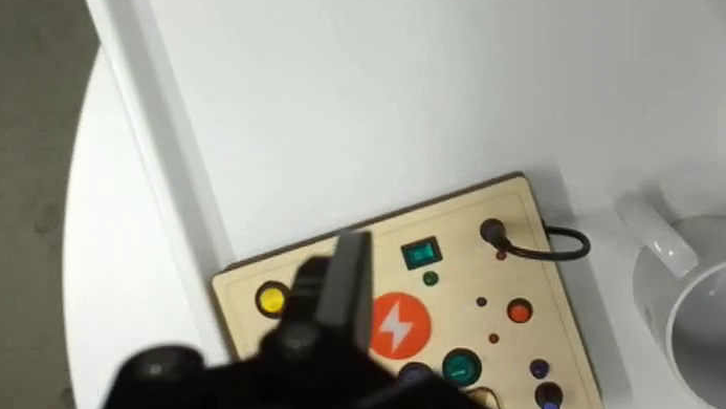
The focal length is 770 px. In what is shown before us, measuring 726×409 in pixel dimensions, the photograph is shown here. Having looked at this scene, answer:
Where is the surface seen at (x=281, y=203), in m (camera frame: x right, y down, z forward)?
(-0.050, -0.001, 0.484)

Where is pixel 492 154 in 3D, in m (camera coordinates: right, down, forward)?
(0.078, -0.030, 0.452)

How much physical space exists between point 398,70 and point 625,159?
5.66 inches

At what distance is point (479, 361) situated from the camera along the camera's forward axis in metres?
0.444

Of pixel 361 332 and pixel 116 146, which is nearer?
pixel 361 332

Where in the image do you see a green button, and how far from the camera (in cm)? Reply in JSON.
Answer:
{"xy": [463, 366], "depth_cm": 44.3}

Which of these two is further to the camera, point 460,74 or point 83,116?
point 83,116

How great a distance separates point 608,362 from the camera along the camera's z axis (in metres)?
0.457

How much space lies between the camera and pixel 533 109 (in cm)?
44.3

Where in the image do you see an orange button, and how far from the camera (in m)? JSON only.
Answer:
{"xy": [520, 309], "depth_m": 0.430}

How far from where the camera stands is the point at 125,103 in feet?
1.550

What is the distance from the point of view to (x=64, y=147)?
4.685 feet

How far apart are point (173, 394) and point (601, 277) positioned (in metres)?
0.386

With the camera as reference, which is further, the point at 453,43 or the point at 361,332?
the point at 453,43

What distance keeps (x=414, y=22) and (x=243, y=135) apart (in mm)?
126

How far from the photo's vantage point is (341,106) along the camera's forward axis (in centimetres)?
46.6

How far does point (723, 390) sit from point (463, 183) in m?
0.181

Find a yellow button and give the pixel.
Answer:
(272, 300)

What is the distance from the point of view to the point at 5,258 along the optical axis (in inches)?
58.70

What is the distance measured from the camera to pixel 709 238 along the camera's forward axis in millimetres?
383
